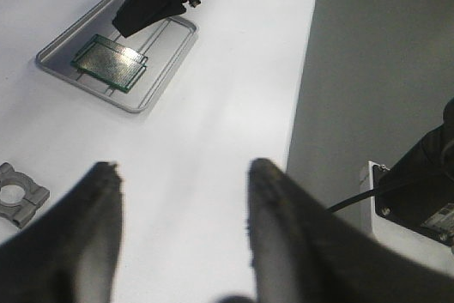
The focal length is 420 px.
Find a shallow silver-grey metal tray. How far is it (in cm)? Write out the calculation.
Location: (166, 41)
Opposite edges: (73, 24), (173, 73)
Apparent size = sqrt((173 - 73)^2 + (73 - 24)^2) = 111 px
Real size ≈ 15.0 cm
Depth = focal length * real size / apparent size = 420 * 15.0 / 111 = 56.8 cm
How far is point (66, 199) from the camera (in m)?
0.098
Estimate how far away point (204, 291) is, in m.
0.368
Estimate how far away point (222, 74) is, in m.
0.604
